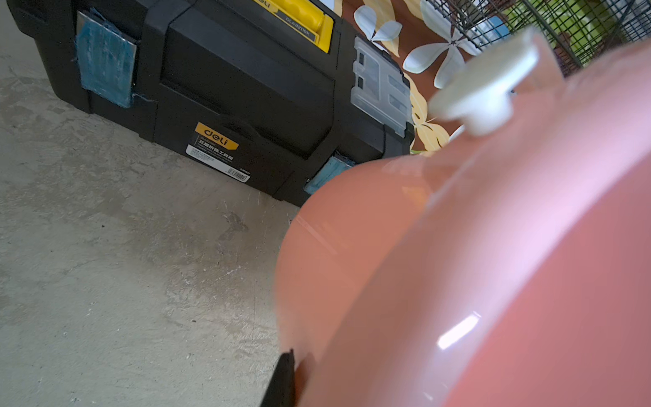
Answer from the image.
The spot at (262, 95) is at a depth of 278 millimeters.
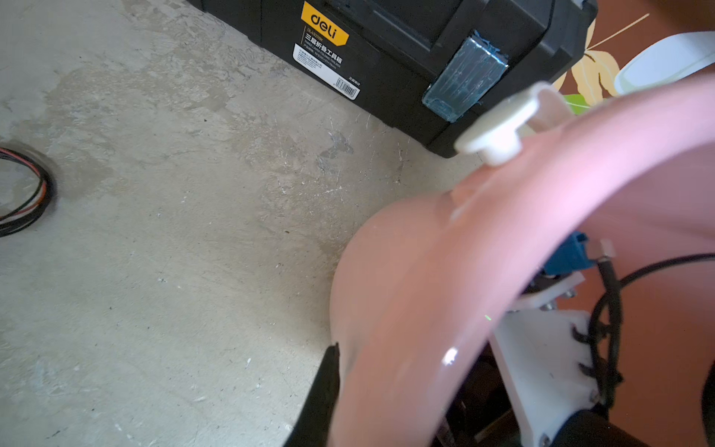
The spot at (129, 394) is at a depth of 182 millimeters.
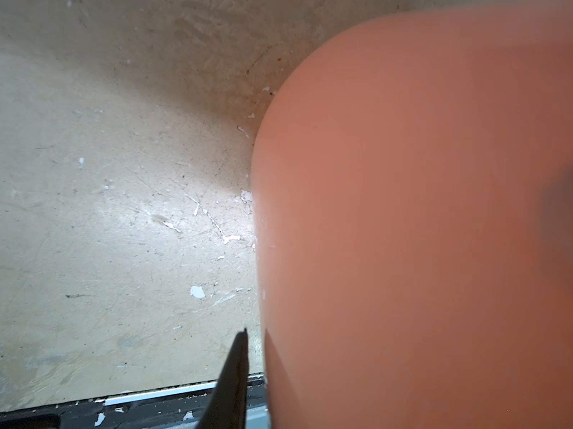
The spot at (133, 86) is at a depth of 136 millimeters.
